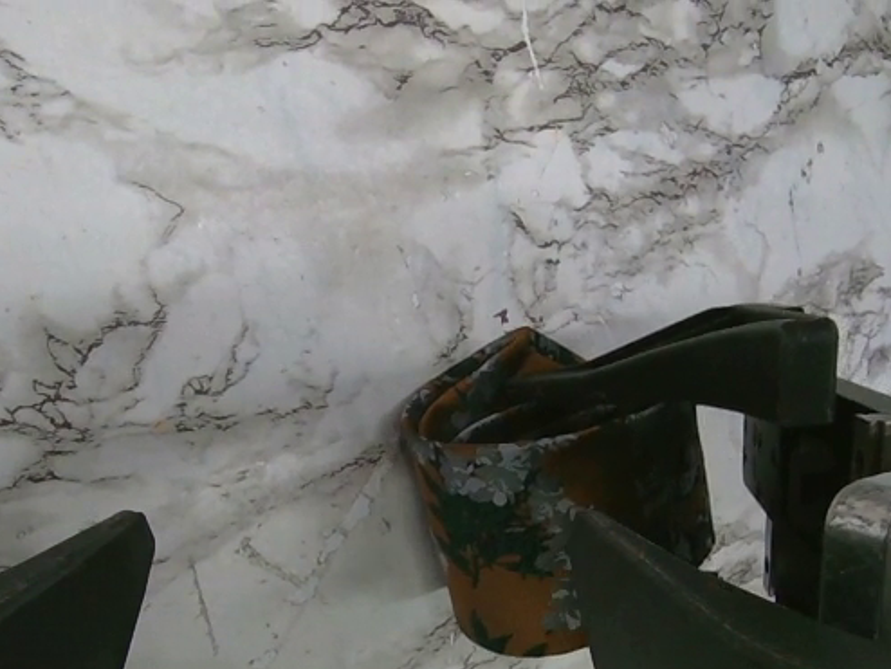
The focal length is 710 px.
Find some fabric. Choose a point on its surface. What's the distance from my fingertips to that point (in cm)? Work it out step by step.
Where the fingertips would meet: pixel (359, 527), depth ~ 14.9 cm
Fabric: pixel (507, 469), depth ~ 19.6 cm
Ahead = object depth - fingertip depth = 19.6 - 14.9 = 4.7 cm
Right of the fingertips ~ 3.9 cm
Down from the fingertips ~ -1.0 cm
Straight-line distance = sqrt(ahead**2 + right**2 + down**2) = sqrt(4.7**2 + 3.9**2 + (-1.0)**2) = 6.2 cm
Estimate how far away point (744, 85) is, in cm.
31.1
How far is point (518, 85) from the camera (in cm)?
24.3
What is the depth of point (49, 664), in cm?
10.6
